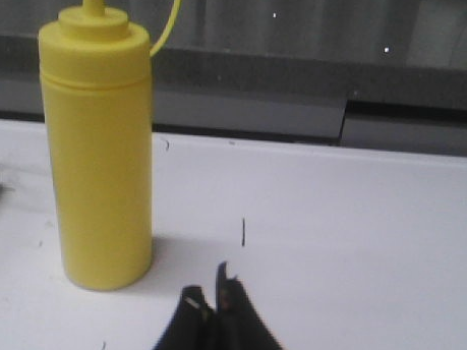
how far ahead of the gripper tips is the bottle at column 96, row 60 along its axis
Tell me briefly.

That'd be 6.5 in.

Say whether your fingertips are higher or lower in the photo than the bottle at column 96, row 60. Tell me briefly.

In the photo, the fingertips appear lower than the bottle at column 96, row 60.

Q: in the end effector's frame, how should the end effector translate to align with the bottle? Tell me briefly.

Correction is 2.4 in left and 1.6 in up.

